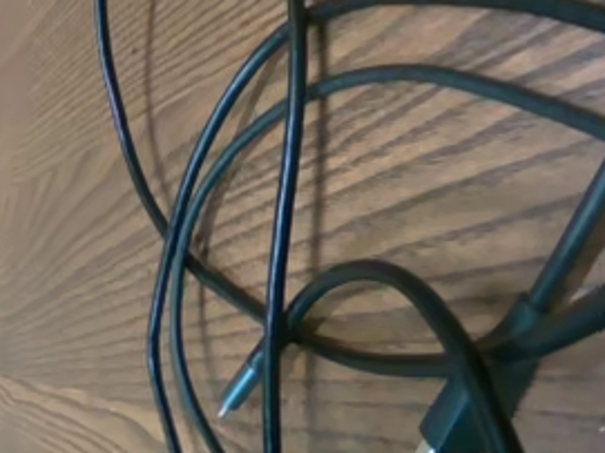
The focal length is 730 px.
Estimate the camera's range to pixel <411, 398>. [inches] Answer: Roughly 7.2in from the viewpoint.
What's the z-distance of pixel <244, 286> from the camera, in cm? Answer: Approximately 23.9cm.
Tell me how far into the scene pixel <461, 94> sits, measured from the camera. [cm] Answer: I'd estimate 17.2cm.
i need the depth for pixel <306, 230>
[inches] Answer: Roughly 8.4in.
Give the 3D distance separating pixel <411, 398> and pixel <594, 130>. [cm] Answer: Just about 7.4cm.
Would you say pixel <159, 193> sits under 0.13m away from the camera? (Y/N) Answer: N
